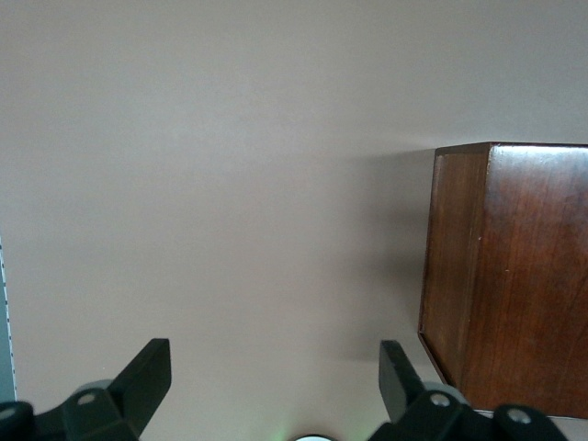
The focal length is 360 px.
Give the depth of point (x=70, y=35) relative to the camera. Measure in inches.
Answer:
That's 24.9 inches.
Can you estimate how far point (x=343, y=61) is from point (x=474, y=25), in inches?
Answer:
Estimated: 8.6 inches.
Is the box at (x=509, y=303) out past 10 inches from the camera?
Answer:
yes
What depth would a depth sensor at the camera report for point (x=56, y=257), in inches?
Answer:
Point (x=56, y=257) sits about 27.9 inches away.
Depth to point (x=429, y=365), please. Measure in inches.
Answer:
About 26.8 inches from the camera.
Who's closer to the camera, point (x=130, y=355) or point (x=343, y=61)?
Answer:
Going with point (x=343, y=61).
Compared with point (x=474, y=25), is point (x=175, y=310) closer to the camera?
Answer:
no
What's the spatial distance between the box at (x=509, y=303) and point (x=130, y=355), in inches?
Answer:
About 27.5 inches apart.
